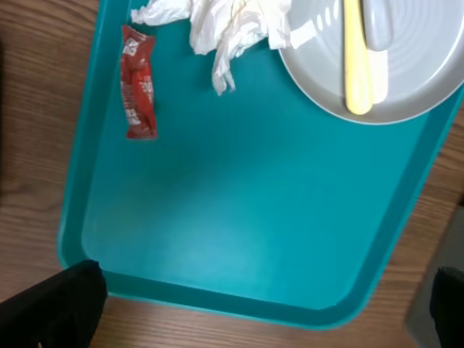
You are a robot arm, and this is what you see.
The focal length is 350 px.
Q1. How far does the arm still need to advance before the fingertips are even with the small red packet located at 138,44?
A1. Approx. 0.196 m.

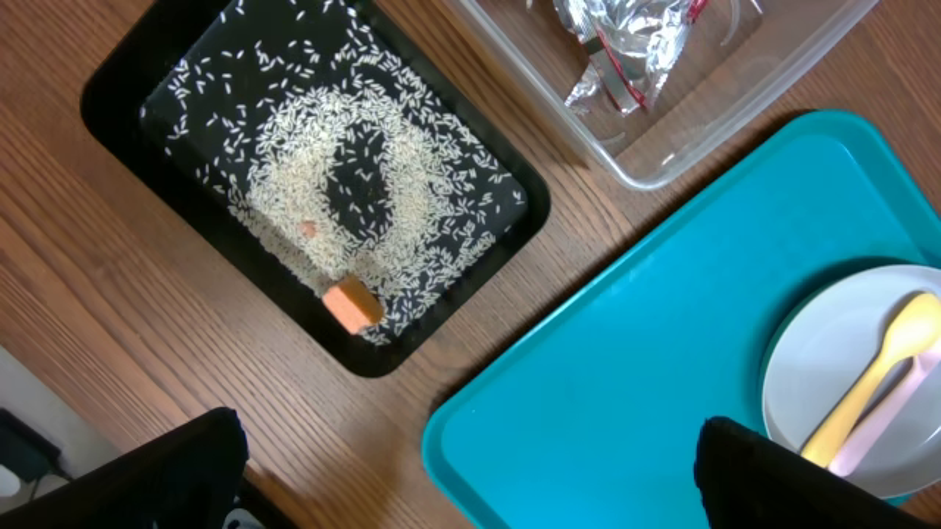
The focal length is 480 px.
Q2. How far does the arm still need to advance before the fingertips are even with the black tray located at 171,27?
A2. Approx. 0.273 m.

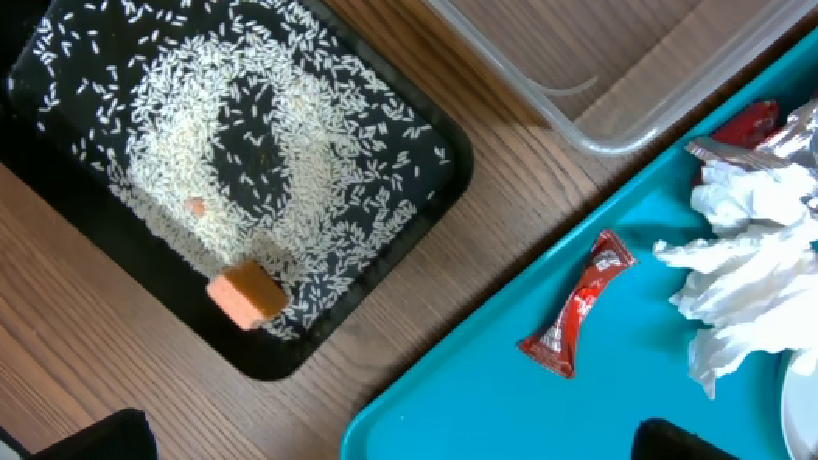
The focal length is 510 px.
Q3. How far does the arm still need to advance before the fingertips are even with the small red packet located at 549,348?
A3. Approx. 0.168 m.

